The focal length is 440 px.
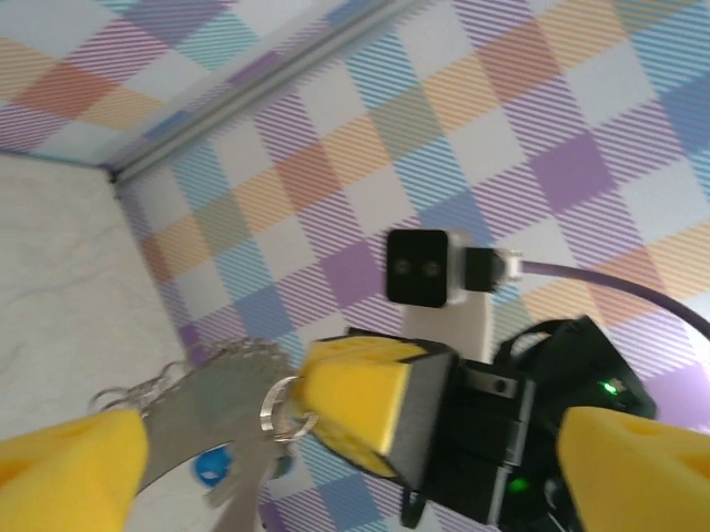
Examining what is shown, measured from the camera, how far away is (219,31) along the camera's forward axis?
21.69 inches

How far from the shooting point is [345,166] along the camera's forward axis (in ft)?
2.26

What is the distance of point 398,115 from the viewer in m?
0.66

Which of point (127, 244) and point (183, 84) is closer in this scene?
point (183, 84)

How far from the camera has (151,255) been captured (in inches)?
31.27

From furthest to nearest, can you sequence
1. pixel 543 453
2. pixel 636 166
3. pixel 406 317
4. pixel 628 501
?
pixel 636 166 > pixel 543 453 > pixel 406 317 > pixel 628 501

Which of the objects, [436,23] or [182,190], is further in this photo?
[182,190]

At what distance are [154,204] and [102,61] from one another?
1.010 ft

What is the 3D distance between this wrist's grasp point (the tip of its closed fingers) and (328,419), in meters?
0.07

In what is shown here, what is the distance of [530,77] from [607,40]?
0.337 feet

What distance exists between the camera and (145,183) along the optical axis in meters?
0.78

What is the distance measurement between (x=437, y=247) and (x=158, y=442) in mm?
153

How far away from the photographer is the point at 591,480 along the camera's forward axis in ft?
0.27

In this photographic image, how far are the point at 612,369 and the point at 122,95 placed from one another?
0.64m

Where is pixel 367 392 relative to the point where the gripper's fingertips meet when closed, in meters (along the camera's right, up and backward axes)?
(0.006, -0.010, -0.065)

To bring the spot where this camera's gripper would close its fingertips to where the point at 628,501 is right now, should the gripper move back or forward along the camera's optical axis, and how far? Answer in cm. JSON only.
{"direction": "back", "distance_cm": 2.0}

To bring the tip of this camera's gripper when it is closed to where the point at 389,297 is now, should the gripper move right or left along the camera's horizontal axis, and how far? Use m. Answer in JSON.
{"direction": "right", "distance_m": 0.022}

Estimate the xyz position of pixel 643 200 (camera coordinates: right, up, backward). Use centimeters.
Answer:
(40.1, 9.2, -58.6)

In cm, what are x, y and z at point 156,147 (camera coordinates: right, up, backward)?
(-32.8, 20.5, -74.1)

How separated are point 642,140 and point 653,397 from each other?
357 millimetres

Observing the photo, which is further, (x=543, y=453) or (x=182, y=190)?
(x=182, y=190)

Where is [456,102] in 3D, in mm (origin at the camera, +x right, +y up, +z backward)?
(158, 243, -637)

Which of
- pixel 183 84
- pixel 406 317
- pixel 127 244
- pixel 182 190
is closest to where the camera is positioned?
pixel 406 317

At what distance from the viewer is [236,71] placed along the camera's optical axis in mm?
655

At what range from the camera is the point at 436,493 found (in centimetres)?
18.8

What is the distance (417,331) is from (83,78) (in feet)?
1.73

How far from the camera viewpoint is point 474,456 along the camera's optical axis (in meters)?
0.19
